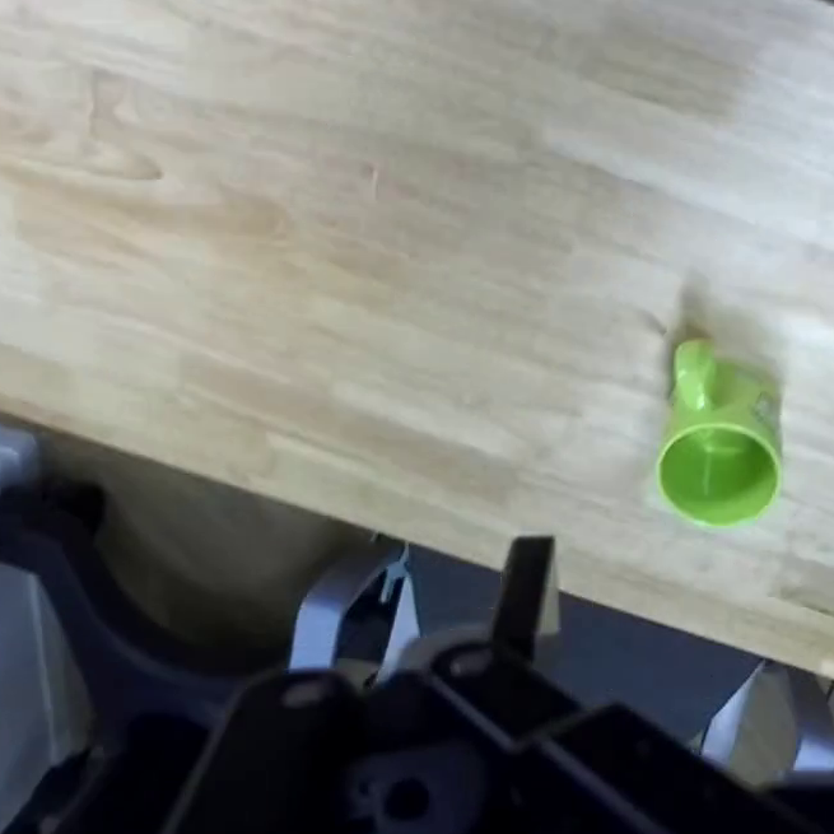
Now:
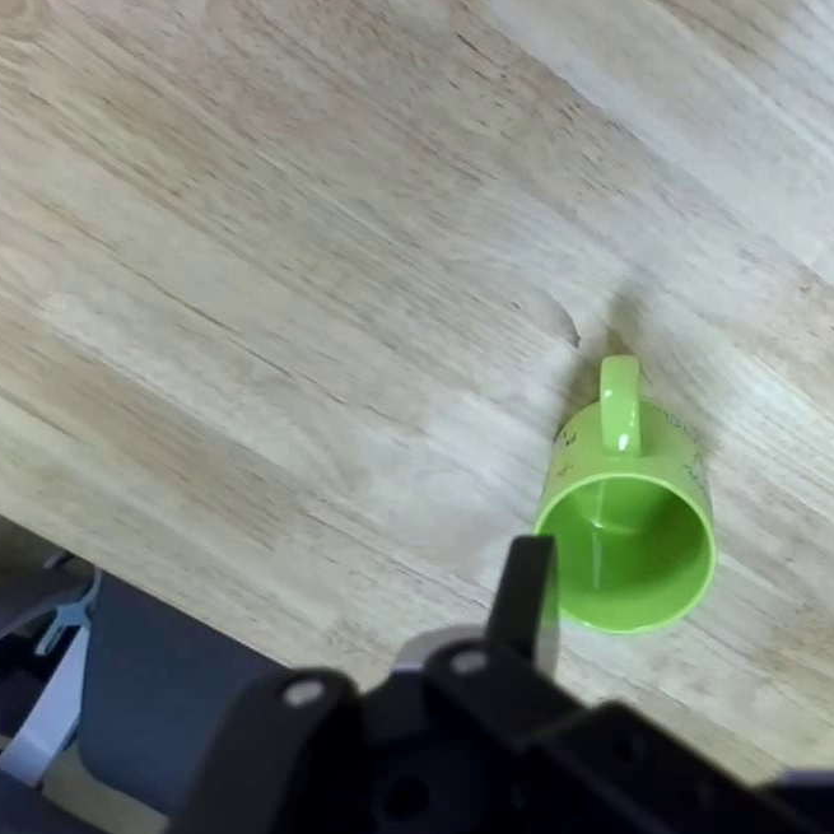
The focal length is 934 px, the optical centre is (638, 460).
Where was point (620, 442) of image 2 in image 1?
[698, 403]
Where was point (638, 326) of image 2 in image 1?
[703, 312]
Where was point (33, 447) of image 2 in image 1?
[351, 476]
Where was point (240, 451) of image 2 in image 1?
[470, 452]
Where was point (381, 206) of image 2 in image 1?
[513, 279]
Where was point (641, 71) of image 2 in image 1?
[653, 148]
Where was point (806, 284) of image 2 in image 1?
[813, 254]
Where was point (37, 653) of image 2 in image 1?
[382, 602]
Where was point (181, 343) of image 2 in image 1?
[417, 394]
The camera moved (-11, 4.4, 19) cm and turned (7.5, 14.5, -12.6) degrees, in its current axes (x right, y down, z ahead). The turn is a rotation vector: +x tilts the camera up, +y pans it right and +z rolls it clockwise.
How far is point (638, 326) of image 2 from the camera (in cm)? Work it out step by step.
In image 1: (703, 312)
Lens distortion: small
With the camera's turn undone = (703, 312) rotated by (-7.5, -14.5, 12.6) degrees = (484, 426)
Parallax in x = 484 − 638 = -154 px
Pixels from centre = 484 − 638 = -154 px
Depth = (focal length × move right − pixels from centre × move ahead) / parallax = (934 × (-11) − (-154) × 19) / (-154) = (-10274 − (-2926)) / (-154) = -7348 / (-154) = 47.7 cm
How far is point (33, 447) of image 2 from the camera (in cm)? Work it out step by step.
In image 1: (351, 476)
Lens distortion: small
With the camera's turn undone = (351, 476) rotated by (-7.5, -14.5, 12.6) degrees = (52, 509)
Parallax in y = 509 − 447 = 62 px
Pixels from centre = 509 − 460 = 49 px
Depth = (focal length × move down − pixels from centre × move ahead) / parallax = (934 × 4.4 − 49 × 19) / 62 = (4109.6 − 931) / 62 = 3178.6 / 62 = 51.3 cm
